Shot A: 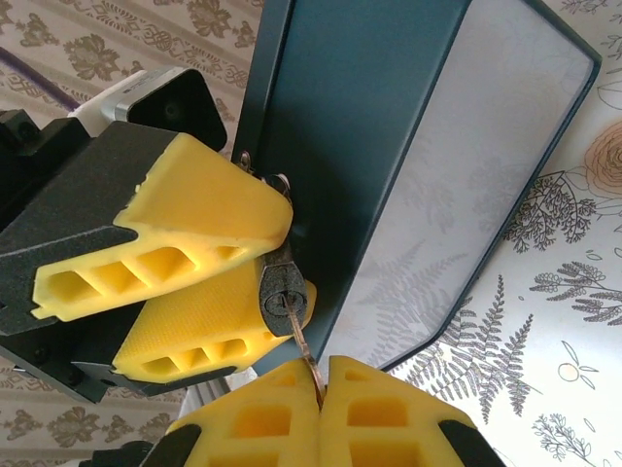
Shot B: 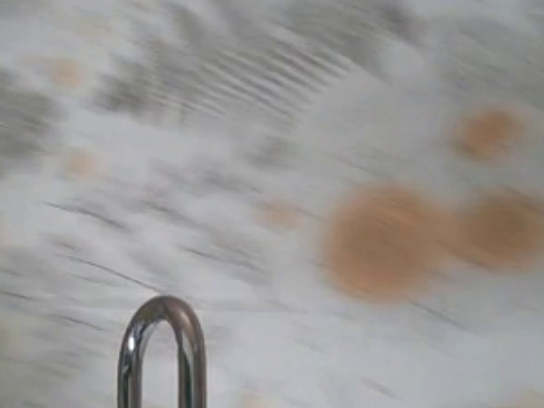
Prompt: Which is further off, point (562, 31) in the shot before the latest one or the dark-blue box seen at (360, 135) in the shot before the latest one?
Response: point (562, 31) in the shot before the latest one

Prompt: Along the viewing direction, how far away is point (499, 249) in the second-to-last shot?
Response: 21.8 centimetres

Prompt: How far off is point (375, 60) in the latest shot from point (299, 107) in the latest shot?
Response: 3.6 centimetres

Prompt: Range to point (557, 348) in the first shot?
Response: 17.7 centimetres

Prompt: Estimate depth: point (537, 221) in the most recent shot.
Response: 25.7 centimetres

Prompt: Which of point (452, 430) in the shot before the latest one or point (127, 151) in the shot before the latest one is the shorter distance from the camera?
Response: point (452, 430) in the shot before the latest one

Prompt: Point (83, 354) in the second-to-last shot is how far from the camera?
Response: 12.2 centimetres

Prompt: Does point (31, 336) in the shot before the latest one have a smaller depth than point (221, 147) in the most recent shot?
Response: yes

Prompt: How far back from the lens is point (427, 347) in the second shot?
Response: 25.2 centimetres

